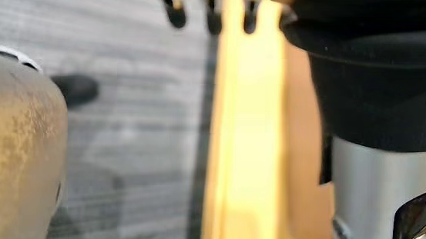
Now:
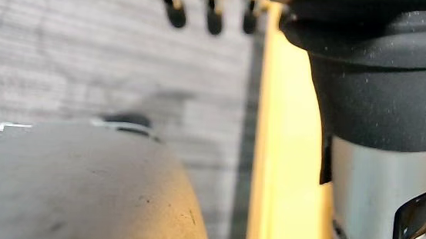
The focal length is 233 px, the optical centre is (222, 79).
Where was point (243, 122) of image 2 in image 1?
[203, 83]
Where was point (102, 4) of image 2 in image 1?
out of view
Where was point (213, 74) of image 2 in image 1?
[170, 33]
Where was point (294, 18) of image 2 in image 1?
on the gripper
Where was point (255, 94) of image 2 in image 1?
[216, 54]
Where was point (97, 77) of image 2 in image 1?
[29, 34]
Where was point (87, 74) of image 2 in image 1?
[16, 32]
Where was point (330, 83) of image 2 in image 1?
on the gripper
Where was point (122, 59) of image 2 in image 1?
[60, 14]
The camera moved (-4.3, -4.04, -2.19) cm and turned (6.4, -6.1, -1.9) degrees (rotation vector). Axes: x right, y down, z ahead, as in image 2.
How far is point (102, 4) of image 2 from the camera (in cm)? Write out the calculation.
In image 1: out of view, so can't triangulate
Depth: about 55.5 cm
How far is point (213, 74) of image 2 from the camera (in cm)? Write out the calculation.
In image 1: (170, 33)
Lens distortion: small
Corrected for the turn = (170, 33) rotated by (-6.4, 6.1, 1.9) degrees = (197, 59)
Parallax in x = 197 - 213 = -16 px
Pixels from centre = 197 - 222 = -25 px
Depth = (focal length * move right - pixels from centre * move ahead) / parallax = (233 * (-4.3) - (-25) * (-2.19)) / (-16) = (-1001.9 - 54.75) / (-16) = -1056.65 / (-16) = 66.0 cm
